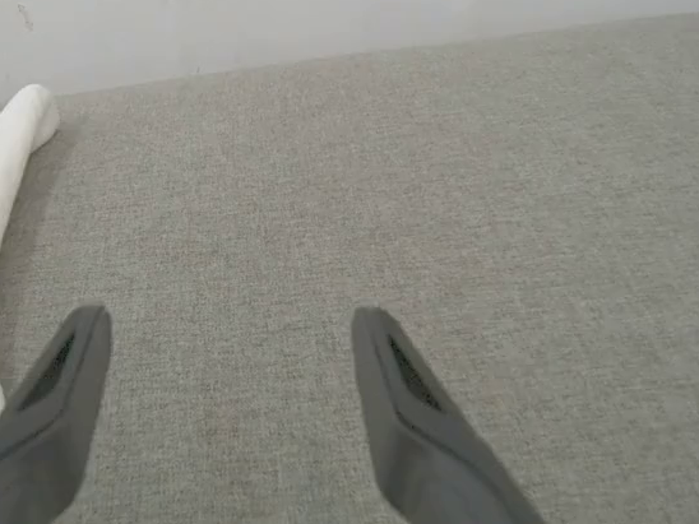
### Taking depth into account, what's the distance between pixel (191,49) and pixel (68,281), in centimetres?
31.5 centimetres

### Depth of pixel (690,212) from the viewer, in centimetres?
25.1 centimetres

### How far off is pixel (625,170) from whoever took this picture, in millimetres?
268 millimetres

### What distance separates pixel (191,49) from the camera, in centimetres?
48.1 centimetres

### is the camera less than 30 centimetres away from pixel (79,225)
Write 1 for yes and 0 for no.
1

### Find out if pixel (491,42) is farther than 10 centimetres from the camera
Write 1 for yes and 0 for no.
1

